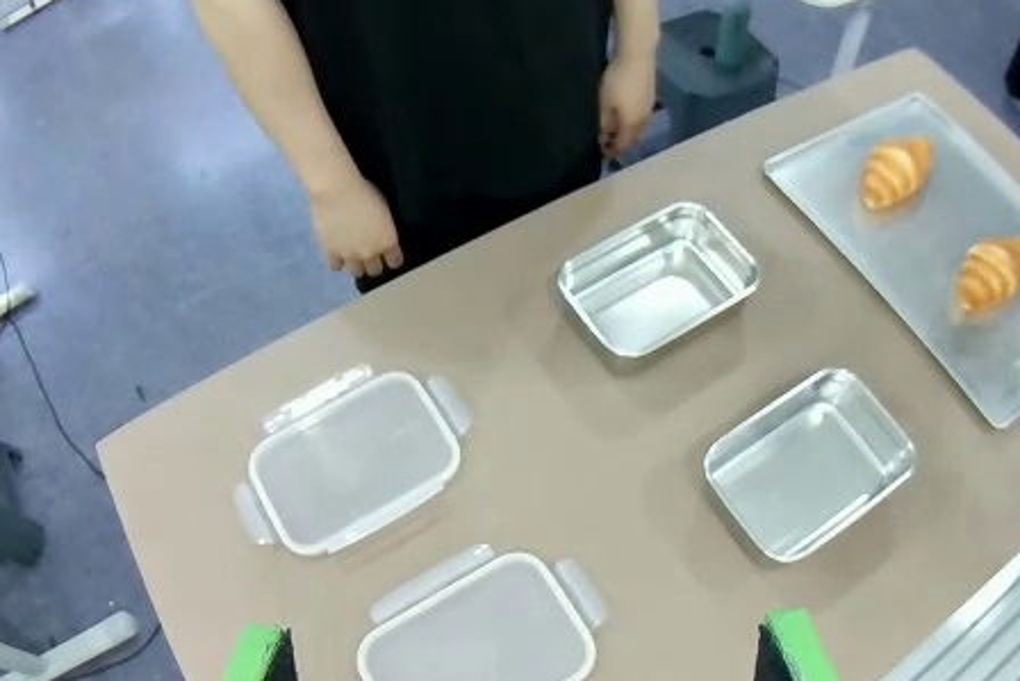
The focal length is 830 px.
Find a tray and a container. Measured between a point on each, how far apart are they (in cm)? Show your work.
Tray: pixel (1012, 358), depth ≈ 81.1 cm
Container: pixel (672, 272), depth ≈ 86.6 cm
Offset across the image ≈ 39.5 cm
Depth offset = 86.6 - 81.1 = 5.5 cm
Total distance = √(offset across the image² + depth offset²) = √(39.5² + 5.5²) = 39.9 cm
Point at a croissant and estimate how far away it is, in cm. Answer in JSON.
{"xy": [900, 165], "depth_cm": 87.3}
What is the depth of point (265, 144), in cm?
215.3
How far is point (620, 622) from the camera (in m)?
0.704
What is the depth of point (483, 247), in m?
0.875
